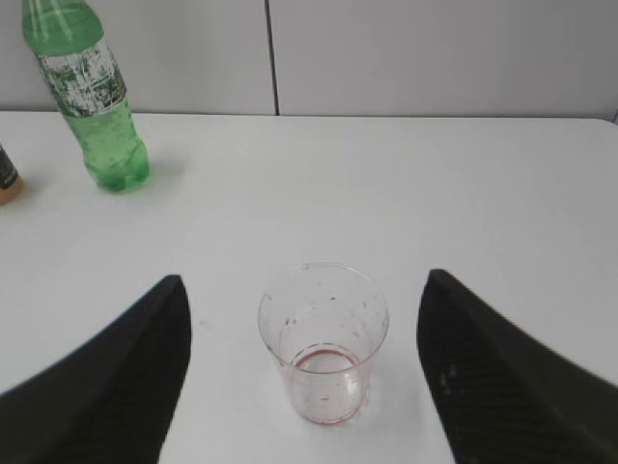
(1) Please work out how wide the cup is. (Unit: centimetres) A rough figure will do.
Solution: 7 cm
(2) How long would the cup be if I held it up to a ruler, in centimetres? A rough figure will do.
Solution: 10 cm
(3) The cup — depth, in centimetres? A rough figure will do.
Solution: 35 cm
